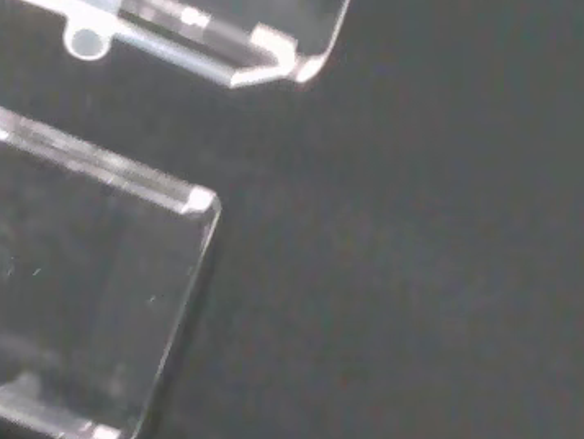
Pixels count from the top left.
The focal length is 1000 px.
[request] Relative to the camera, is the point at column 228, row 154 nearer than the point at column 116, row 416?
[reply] No
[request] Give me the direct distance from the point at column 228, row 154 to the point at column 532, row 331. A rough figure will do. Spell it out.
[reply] One hundred thirty millimetres
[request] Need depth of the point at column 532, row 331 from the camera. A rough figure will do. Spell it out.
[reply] Three hundred seventy-two millimetres
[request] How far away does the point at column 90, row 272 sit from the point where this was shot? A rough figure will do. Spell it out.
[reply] Three hundred thirty-one millimetres
